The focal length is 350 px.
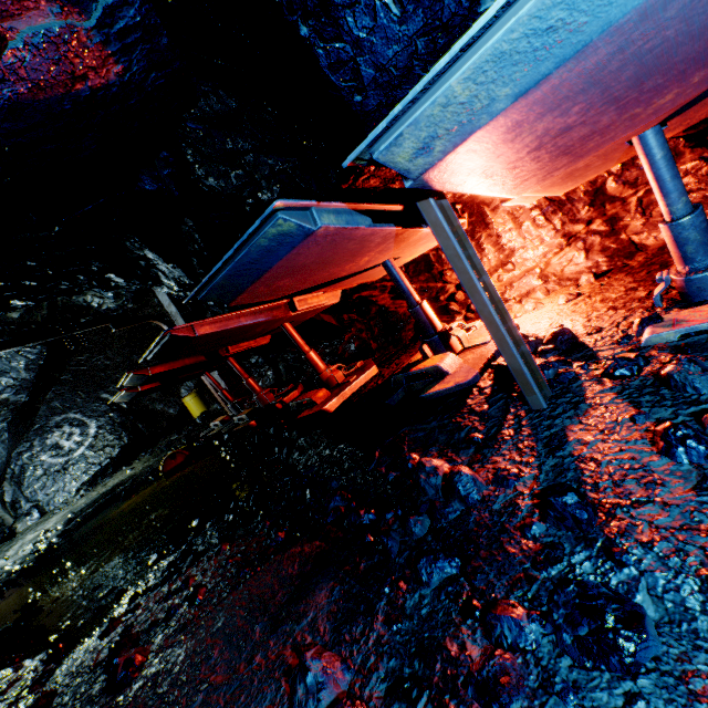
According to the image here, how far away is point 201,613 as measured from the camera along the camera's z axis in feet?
9.21

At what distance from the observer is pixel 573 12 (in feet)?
3.86

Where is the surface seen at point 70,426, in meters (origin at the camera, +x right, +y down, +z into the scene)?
(-10.49, 2.68, 13.09)

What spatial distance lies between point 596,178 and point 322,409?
4.97 metres

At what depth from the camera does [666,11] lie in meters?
1.26

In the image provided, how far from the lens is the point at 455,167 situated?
6.30ft

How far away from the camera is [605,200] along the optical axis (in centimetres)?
475

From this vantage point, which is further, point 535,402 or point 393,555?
point 535,402

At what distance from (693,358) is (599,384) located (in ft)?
1.83

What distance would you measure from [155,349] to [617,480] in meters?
5.52

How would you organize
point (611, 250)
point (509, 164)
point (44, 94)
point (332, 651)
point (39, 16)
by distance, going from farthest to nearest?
point (611, 250), point (509, 164), point (332, 651), point (44, 94), point (39, 16)

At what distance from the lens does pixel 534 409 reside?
2754 mm

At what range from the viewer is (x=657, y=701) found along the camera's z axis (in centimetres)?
114

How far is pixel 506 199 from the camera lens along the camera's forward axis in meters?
3.06

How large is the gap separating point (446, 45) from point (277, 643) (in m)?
3.15

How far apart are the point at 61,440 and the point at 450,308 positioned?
14452 mm

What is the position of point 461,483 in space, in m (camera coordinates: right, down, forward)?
(0.71, 0.86, 2.34)

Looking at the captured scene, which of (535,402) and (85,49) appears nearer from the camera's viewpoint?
(85,49)

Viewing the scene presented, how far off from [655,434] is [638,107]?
1832 mm

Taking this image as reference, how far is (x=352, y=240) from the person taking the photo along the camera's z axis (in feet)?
10.4

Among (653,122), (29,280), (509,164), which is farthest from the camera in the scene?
(29,280)

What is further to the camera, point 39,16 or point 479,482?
point 479,482

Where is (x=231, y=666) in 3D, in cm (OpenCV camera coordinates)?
(-75, 192, 217)
